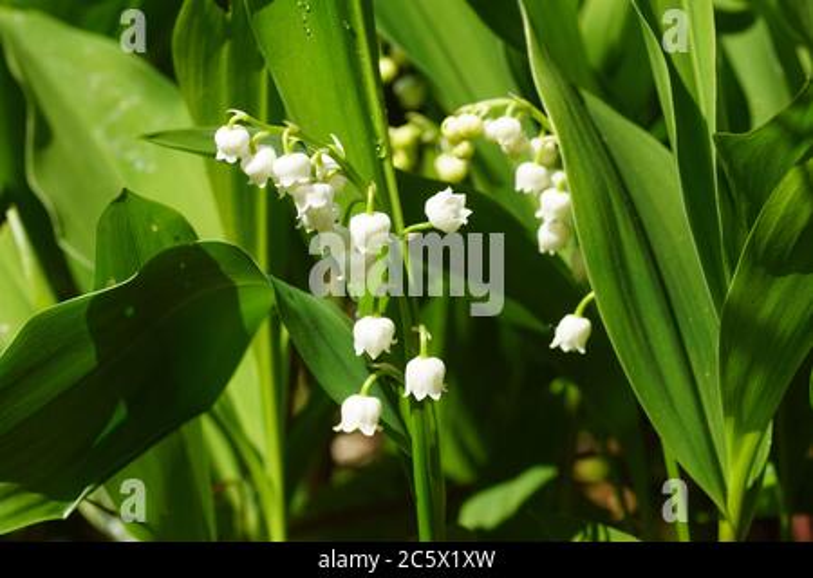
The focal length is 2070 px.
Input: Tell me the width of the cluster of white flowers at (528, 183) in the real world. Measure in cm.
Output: 2.0 centimeters
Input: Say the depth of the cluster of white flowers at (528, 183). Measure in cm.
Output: 36.5 centimeters
